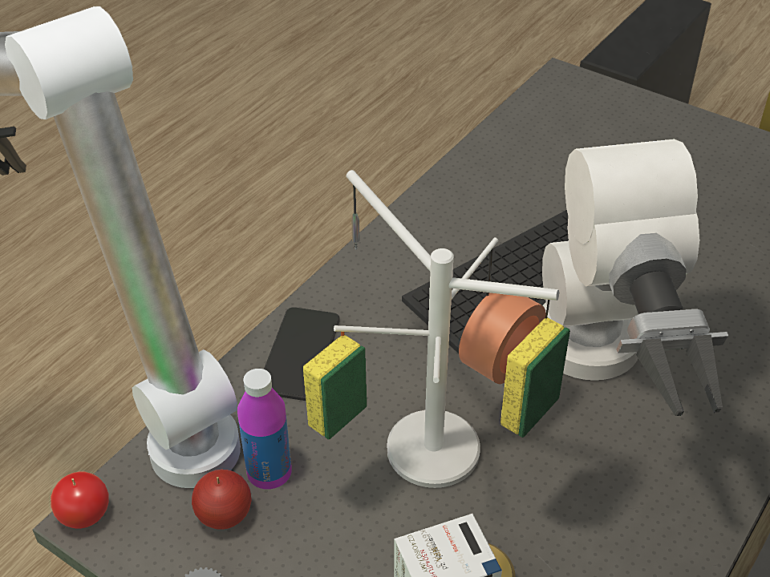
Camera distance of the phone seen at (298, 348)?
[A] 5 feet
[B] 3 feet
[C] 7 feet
[A] 5 feet
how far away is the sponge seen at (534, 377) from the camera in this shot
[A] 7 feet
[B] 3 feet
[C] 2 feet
[B] 3 feet
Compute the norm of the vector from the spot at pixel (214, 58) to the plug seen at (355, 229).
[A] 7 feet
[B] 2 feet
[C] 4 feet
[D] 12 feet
[A] 7 feet
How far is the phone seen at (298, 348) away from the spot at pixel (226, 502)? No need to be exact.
1 foot
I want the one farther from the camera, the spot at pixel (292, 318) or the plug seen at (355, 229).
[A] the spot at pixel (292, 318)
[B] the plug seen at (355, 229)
[A] the spot at pixel (292, 318)
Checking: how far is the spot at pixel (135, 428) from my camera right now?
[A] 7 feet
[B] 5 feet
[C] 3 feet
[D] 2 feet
[A] 7 feet
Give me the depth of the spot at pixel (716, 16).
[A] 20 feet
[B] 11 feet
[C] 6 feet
[B] 11 feet
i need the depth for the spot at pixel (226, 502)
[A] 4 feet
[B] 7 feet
[A] 4 feet
